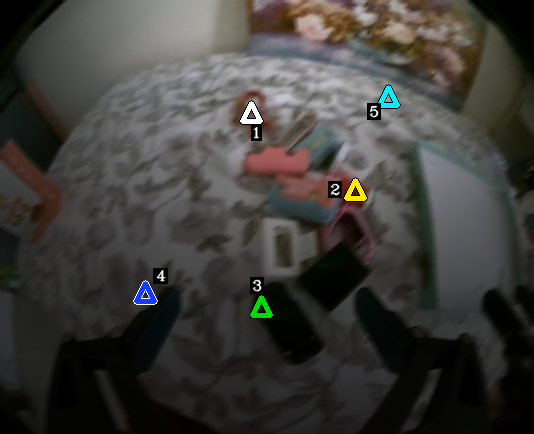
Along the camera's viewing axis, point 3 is 16.1 centimeters out.
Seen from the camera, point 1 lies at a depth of 24.5 centimeters.
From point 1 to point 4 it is 25.5 centimeters.
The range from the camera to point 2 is 19.4 centimeters.
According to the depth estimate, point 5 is 28.6 centimeters from the camera.
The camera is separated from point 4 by 18.3 centimeters.
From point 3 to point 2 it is 14.5 centimeters.
